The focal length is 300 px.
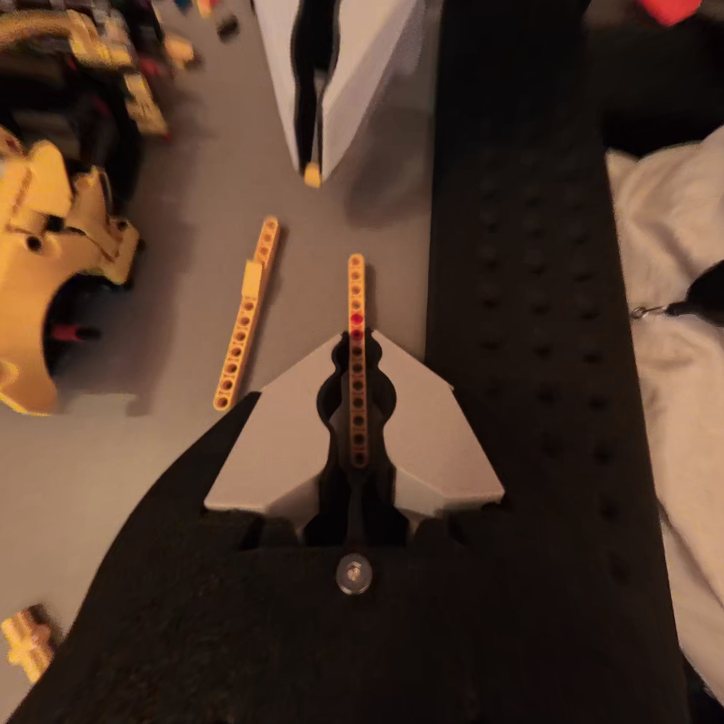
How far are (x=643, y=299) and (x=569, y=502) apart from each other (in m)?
0.123

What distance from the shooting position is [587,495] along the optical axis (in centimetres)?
12.3

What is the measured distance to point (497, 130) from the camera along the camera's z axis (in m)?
0.176

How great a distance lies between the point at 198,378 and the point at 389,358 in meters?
0.096

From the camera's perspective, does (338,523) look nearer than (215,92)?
Yes

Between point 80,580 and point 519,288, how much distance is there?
228 mm

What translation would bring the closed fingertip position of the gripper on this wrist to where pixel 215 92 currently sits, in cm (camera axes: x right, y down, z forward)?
(-9.4, -15.9, 4.3)

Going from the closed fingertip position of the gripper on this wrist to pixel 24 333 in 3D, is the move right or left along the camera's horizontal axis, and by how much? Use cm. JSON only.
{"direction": "left", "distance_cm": 11.7}

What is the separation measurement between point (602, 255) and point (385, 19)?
0.141m

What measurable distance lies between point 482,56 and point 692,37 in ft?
0.775

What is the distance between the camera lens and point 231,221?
17.1cm

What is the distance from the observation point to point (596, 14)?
1264mm

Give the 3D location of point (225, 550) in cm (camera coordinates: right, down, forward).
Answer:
(-2.5, 3.5, 5.6)

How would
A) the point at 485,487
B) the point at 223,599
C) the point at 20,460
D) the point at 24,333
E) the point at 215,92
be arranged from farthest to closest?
the point at 215,92, the point at 20,460, the point at 24,333, the point at 485,487, the point at 223,599

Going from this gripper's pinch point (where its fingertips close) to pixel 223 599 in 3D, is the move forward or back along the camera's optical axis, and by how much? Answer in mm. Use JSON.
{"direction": "back", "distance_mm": 106}

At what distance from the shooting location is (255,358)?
15.1 cm

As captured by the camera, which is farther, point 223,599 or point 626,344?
point 626,344

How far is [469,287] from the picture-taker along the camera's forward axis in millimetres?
148

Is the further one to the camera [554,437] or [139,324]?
[139,324]

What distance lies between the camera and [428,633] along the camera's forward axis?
0.142ft

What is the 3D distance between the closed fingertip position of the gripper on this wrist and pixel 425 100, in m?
0.176

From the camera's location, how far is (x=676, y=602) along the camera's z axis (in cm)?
13.9

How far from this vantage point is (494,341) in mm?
140

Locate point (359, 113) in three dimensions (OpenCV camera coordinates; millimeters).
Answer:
(-1, -95, 116)

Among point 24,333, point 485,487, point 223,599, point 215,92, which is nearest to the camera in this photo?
point 223,599

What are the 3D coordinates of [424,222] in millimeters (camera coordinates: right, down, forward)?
(37, -83, 180)

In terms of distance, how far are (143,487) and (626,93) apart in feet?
1.401
